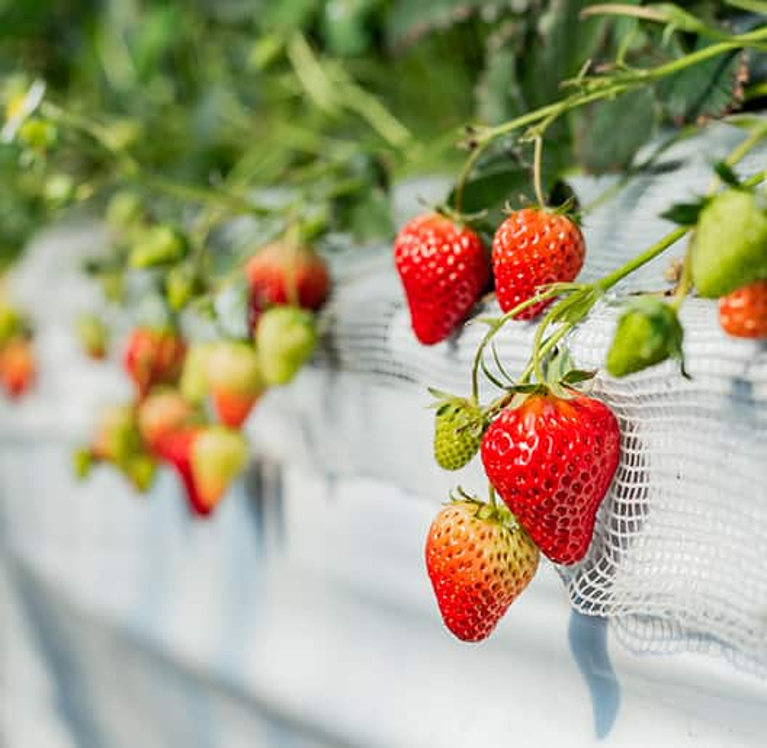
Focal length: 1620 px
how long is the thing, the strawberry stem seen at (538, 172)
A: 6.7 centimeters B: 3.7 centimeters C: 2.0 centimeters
C
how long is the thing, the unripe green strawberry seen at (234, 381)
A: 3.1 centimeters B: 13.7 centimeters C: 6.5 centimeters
A
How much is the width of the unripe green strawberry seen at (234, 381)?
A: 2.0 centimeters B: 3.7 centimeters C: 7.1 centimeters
A
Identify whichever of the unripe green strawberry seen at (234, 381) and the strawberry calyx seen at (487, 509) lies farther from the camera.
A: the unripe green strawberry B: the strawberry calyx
A
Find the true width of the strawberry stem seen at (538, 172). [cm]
0.2 centimeters
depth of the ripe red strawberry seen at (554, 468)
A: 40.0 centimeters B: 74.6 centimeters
A
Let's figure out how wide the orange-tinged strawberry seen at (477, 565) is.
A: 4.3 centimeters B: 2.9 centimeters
B
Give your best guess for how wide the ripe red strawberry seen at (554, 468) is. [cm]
3.2 centimeters
